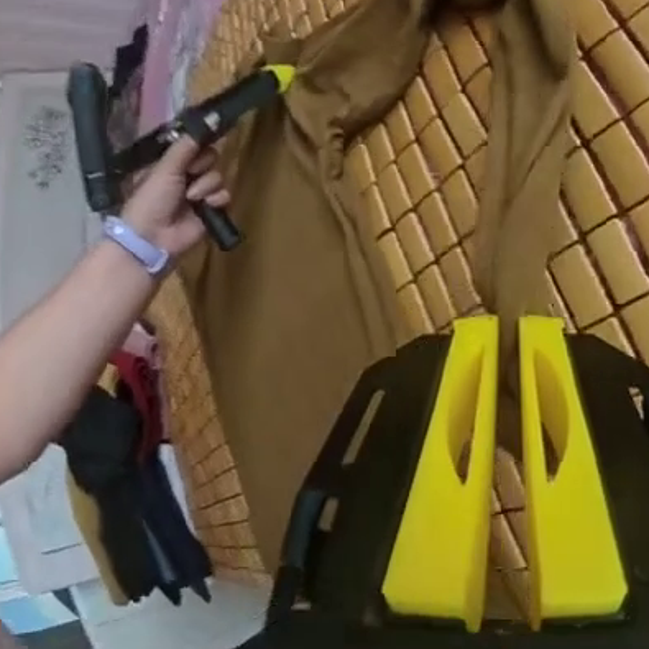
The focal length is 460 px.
### What's the camera's distance to the spot at <316, 76> in mm?
301 millimetres

### Depth ordering question: the spot at <186, 391> in front of the spot at <615, 50> relative to the camera?
Nope

### Out of the spot at <621, 316> and the spot at <616, 534>, which is closer in?
The spot at <616, 534>

### Is the spot at <561, 561> nearer to the camera than the spot at <280, 48>, or the other way round?
The spot at <561, 561>

### Not the pixel distance, the real one: how far is the spot at <615, 50> from the spot at <616, 534> in mm?
180 millimetres

